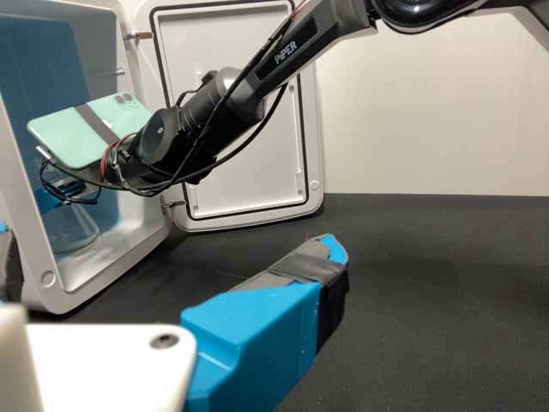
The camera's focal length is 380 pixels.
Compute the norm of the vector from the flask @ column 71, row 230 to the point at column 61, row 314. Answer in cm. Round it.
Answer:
That's roughly 16 cm.
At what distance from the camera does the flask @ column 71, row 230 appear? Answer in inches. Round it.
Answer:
Approximately 23 in.
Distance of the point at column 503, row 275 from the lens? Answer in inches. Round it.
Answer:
Depth: 18 in.
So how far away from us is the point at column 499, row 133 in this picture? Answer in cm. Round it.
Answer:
The point at column 499, row 133 sits about 68 cm away.
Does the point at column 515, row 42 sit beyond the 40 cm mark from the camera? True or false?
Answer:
true
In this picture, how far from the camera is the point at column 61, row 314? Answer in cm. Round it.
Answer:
Approximately 47 cm.
